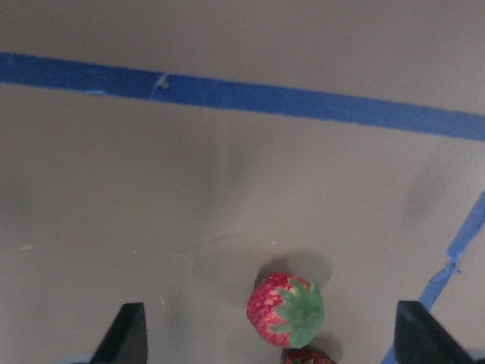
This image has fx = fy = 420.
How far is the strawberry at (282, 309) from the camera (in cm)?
17.1
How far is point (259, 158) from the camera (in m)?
0.154
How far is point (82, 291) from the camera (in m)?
0.184
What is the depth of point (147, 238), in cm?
17.1
